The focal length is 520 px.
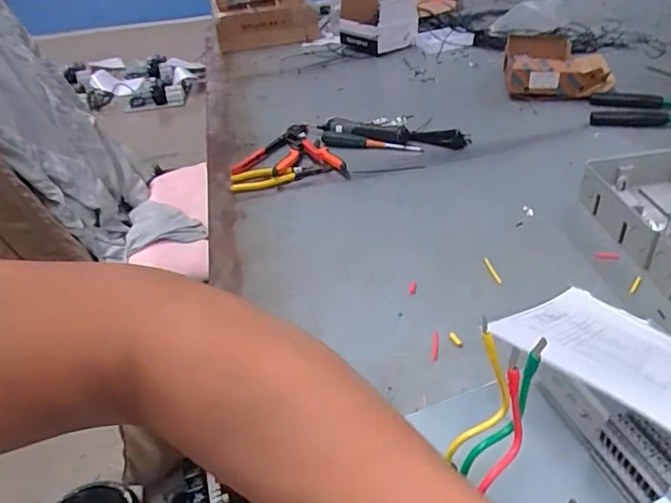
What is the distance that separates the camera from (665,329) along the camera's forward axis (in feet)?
1.680

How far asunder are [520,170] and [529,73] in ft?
0.961

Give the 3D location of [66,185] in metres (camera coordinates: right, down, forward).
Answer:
(-0.450, -0.113, 0.928)

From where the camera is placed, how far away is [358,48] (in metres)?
1.321

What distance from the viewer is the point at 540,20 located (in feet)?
4.103

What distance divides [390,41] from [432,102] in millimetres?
300

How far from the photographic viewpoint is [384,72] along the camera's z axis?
1200 millimetres

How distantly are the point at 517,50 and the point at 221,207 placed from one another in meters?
0.757

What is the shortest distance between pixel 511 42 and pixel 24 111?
95.5 cm

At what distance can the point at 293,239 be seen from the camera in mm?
719

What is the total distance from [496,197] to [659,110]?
0.411 metres

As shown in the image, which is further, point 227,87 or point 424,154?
point 227,87

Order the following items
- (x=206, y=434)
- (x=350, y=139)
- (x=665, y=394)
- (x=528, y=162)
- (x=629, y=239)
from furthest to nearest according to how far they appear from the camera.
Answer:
(x=350, y=139) > (x=528, y=162) > (x=629, y=239) > (x=665, y=394) > (x=206, y=434)

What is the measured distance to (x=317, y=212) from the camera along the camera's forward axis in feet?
2.501

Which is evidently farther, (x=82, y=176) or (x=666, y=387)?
(x=82, y=176)

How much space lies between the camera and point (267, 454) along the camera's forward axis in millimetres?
231

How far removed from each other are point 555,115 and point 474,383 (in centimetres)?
66.3

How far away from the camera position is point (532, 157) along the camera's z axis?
832 millimetres

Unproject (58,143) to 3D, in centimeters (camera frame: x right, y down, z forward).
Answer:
(-47.1, -18.6, 94.1)

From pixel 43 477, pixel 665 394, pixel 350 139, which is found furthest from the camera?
pixel 43 477

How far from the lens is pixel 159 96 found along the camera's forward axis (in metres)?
2.698

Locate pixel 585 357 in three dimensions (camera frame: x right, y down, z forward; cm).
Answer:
(20.3, 8.6, 40.1)

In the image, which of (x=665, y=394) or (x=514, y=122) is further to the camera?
(x=514, y=122)
